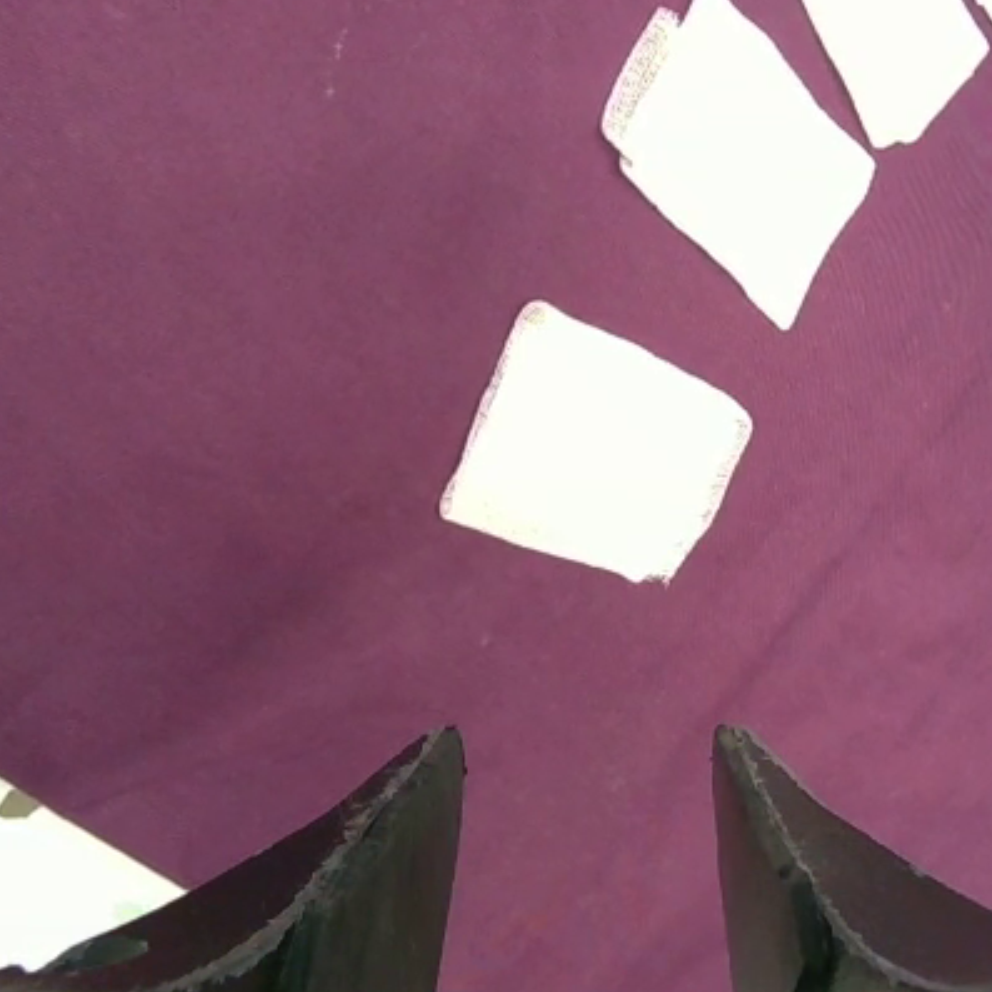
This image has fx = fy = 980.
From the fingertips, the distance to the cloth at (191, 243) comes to 4 in.
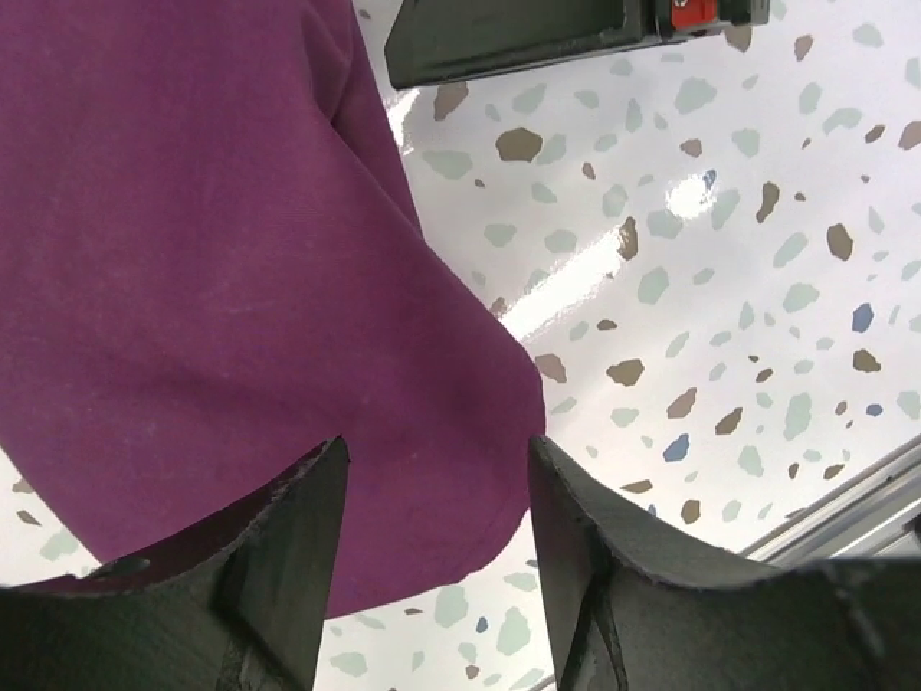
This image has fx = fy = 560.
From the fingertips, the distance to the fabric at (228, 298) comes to 4 in.
